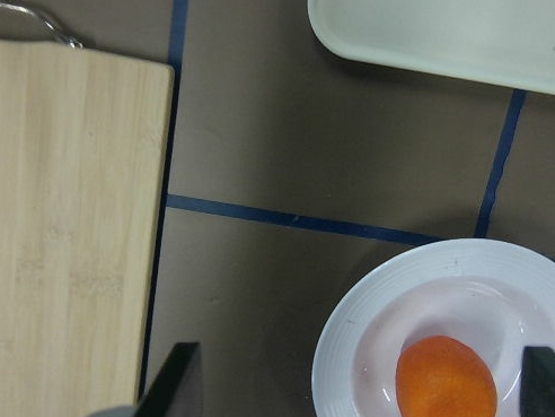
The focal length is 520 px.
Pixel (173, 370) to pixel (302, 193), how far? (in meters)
approx 0.287 meters
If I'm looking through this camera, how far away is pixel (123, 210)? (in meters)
I'd estimate 0.409 meters.
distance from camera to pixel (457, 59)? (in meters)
Maybe 0.385 meters.
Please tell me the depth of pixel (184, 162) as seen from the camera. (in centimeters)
The depth is 40.7 centimeters.
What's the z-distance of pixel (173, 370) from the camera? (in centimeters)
Looks like 13.7 centimeters.
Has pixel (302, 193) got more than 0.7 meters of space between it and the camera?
no
